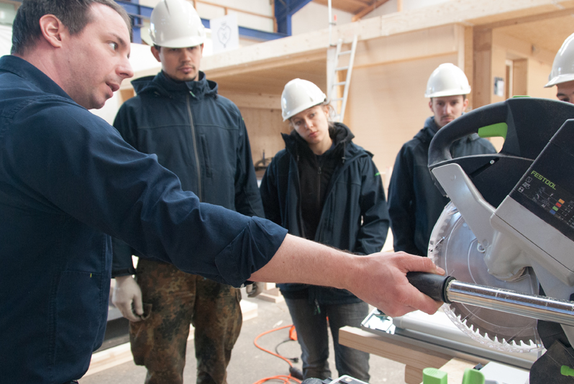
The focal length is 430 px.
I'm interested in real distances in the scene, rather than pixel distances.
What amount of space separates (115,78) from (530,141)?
914mm

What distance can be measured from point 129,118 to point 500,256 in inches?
63.0

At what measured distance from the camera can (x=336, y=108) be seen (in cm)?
431

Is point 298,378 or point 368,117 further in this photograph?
point 368,117

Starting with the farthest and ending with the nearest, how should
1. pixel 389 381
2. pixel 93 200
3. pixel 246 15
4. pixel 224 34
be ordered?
pixel 246 15 → pixel 224 34 → pixel 389 381 → pixel 93 200

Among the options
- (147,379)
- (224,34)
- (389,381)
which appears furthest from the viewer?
(224,34)

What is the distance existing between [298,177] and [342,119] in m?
2.24

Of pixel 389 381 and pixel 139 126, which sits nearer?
pixel 139 126

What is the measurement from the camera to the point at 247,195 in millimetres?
2058

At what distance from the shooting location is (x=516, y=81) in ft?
14.5

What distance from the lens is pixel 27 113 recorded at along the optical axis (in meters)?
0.79

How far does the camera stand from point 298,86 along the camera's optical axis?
2139mm

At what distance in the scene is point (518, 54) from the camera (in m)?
4.12

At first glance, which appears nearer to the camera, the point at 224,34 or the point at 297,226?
the point at 297,226

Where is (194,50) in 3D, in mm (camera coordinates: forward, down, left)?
(1948, -645, 421)

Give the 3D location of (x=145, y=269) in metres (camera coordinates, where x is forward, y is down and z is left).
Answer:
(1.79, 0.32, 0.58)

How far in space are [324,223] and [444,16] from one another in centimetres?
237

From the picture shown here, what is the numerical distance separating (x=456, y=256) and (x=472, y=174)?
0.56 feet

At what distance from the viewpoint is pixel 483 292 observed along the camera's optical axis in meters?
0.62

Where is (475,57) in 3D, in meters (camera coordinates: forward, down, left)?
(3.71, -1.19, -1.66)

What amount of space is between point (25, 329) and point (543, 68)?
17.4 feet

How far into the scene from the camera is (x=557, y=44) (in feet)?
14.4

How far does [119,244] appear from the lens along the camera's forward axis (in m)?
1.72
